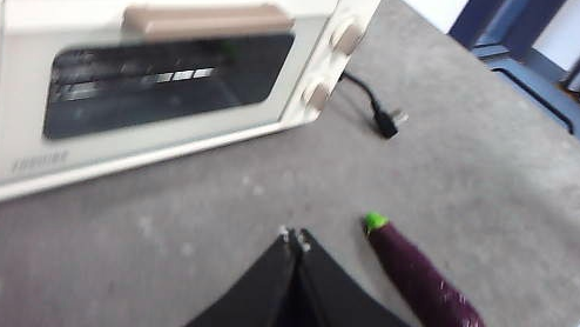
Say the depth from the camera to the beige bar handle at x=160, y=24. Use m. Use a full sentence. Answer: From the viewpoint of this photo, the beige bar handle at x=160, y=24 is 0.348 m away.
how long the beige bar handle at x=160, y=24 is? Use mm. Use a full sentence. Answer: At its longest, the beige bar handle at x=160, y=24 measures roughly 131 mm.
